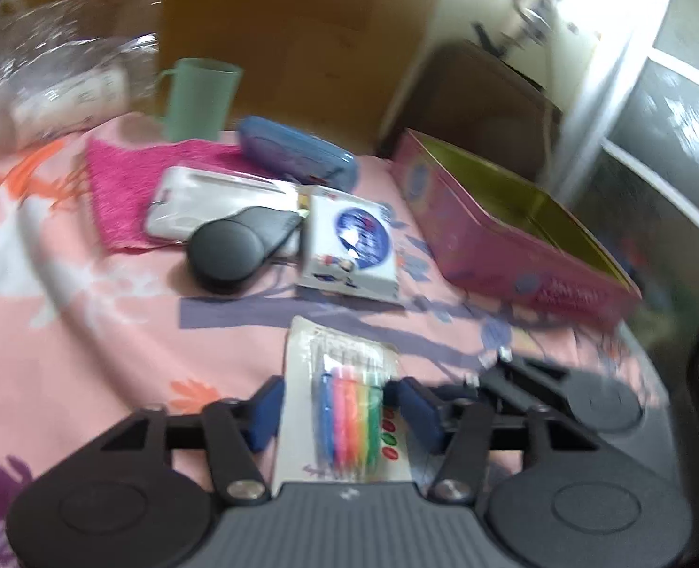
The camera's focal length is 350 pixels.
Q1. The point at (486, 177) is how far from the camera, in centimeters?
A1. approximately 55.4 cm

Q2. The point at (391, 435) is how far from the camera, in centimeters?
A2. approximately 16.3 cm

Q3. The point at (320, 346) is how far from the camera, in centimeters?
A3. approximately 18.7 cm

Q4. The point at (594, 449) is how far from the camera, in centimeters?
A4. approximately 6.0 cm

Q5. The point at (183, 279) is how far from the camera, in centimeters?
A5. approximately 19.2 cm

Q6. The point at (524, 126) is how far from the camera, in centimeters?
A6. approximately 57.9 cm

